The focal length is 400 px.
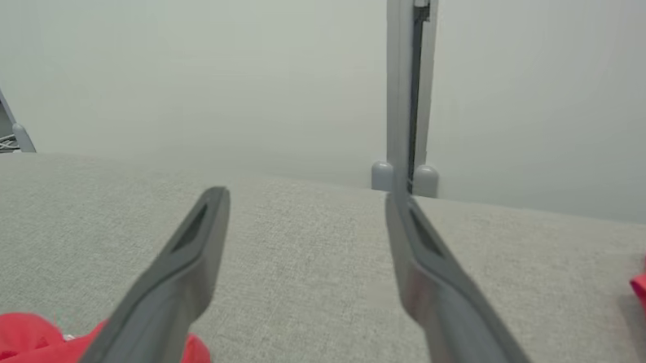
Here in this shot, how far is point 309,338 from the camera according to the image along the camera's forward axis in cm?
24.5

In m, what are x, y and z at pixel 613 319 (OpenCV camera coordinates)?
(0.183, 0.087, 0.251)

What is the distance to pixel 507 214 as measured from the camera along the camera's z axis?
0.378m

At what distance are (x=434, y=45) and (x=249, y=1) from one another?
29.8 cm

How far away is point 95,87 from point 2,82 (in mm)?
337

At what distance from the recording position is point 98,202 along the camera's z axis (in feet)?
1.350

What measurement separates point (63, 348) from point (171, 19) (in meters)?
0.647

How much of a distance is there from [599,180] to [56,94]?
111.4 cm

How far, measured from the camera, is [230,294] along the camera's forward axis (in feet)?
0.923

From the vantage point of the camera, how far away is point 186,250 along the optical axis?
83mm

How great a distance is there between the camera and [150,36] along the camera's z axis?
73.8cm

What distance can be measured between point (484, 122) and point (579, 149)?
135mm

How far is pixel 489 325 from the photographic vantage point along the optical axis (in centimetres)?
6.9

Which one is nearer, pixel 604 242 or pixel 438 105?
pixel 604 242

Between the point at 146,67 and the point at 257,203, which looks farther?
the point at 146,67

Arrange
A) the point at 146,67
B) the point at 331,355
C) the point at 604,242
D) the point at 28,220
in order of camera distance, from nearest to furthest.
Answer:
the point at 331,355, the point at 604,242, the point at 28,220, the point at 146,67

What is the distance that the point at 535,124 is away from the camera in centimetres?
57.8

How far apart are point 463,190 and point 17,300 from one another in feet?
1.997

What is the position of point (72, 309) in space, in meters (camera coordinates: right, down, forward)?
(-0.179, 0.092, 0.278)

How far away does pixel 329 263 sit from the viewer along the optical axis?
305 mm

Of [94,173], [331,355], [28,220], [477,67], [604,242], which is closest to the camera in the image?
[331,355]

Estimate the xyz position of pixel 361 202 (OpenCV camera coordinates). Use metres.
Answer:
(0.037, 0.020, 0.393)

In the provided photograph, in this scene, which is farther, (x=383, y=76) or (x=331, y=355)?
(x=383, y=76)
